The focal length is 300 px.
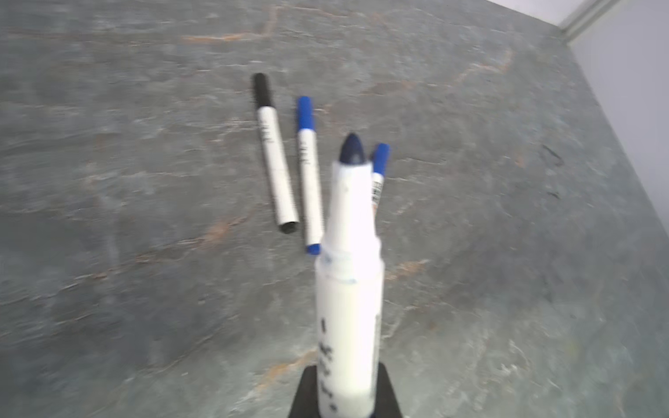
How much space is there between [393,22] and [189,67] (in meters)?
0.27

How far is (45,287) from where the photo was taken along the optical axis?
0.557 ft

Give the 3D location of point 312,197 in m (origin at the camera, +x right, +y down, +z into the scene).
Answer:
(-0.017, -0.008, 0.240)

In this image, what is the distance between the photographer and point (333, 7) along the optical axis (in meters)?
0.35

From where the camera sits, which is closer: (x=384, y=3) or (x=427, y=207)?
(x=427, y=207)

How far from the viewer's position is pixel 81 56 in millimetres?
223

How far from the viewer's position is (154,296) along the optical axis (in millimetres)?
188

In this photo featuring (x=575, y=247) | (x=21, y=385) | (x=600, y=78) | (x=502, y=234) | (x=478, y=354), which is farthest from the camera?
(x=600, y=78)

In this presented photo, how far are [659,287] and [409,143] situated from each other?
0.43 meters

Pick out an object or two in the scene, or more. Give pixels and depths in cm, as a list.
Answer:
- uncapped pen (350, 303): 5.6 cm

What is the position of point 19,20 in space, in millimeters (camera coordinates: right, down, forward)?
(-224, -125, 216)

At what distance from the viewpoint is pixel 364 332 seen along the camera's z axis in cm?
5.9

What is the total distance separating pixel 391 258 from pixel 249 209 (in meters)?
0.13

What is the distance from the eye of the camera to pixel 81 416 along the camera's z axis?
0.16m

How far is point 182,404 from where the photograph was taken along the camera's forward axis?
174 mm

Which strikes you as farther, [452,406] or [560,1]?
[560,1]

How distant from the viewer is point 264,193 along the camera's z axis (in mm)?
239

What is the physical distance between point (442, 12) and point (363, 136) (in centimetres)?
28.5
